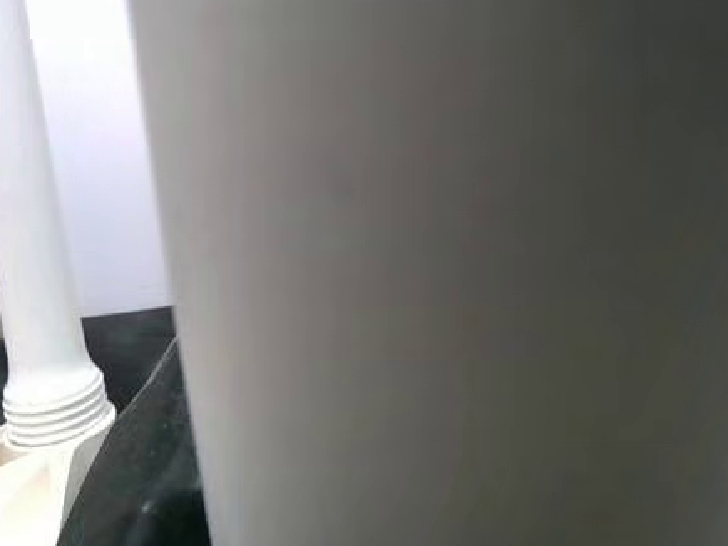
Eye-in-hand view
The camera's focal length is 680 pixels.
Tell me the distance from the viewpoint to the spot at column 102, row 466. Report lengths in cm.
Around 6.7 centimeters

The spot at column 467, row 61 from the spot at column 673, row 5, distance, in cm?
Around 1.3 centimeters

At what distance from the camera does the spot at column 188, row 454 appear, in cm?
Around 6.7 centimeters

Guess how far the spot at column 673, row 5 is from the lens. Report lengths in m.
Around 0.041 meters

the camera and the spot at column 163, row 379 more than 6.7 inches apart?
No

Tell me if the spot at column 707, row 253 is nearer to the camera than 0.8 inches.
No

